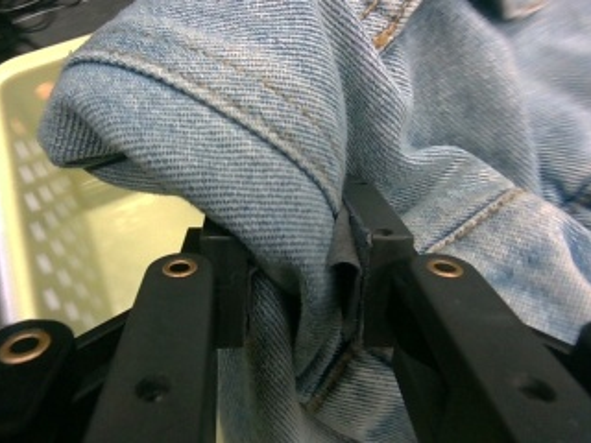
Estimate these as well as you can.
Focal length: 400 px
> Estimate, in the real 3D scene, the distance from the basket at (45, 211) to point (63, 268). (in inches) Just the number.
1.1
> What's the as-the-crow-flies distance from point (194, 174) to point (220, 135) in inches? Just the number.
0.4
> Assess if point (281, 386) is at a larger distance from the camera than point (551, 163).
no
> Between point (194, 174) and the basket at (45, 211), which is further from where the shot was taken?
basket at (45, 211)
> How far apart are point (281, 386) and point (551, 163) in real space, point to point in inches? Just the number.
5.7
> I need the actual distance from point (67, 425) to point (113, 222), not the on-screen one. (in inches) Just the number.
7.5
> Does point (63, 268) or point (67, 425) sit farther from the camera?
point (63, 268)
